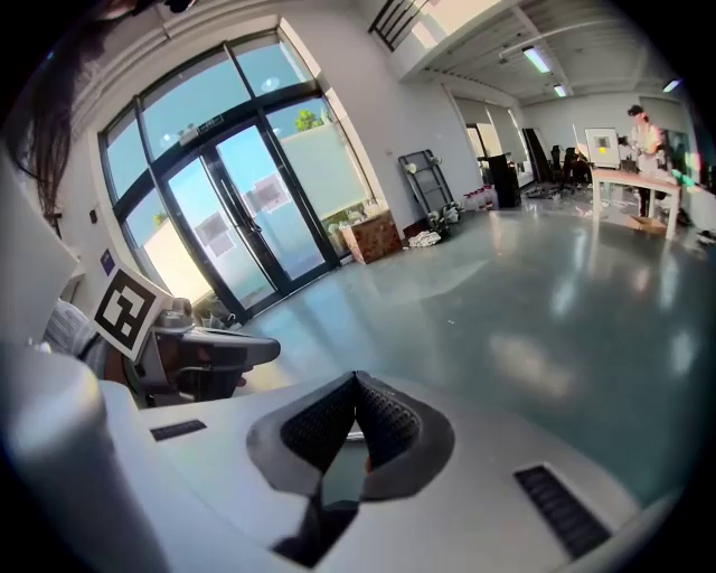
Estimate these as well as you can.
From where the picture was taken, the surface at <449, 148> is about two hundred twenty centimetres away.
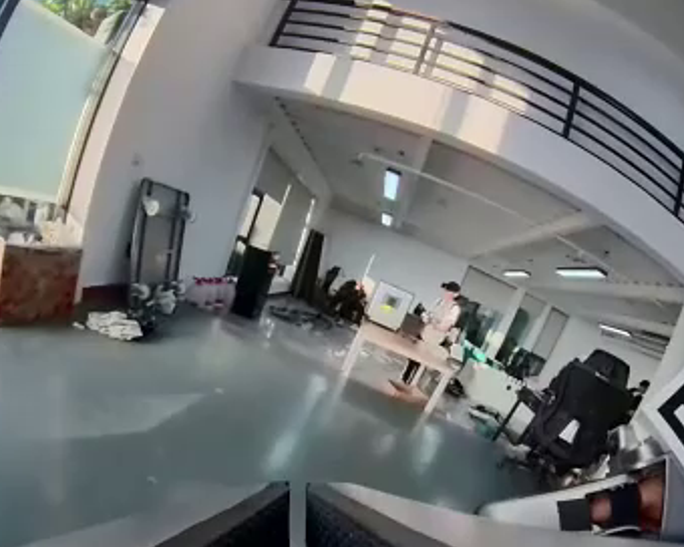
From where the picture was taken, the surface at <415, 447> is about one hundred eighty-six centimetres away.
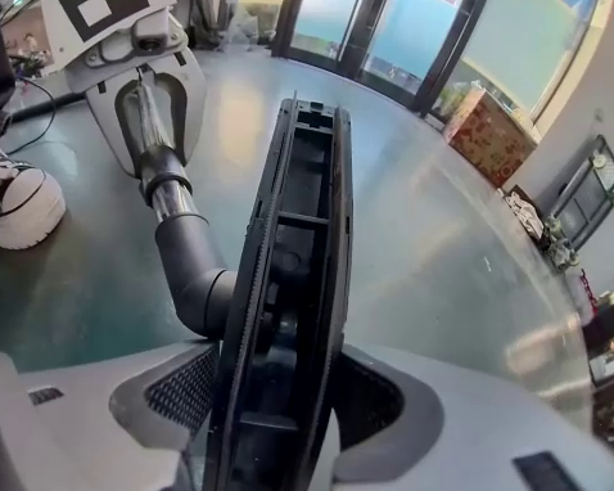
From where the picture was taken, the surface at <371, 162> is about forty centimetres away.
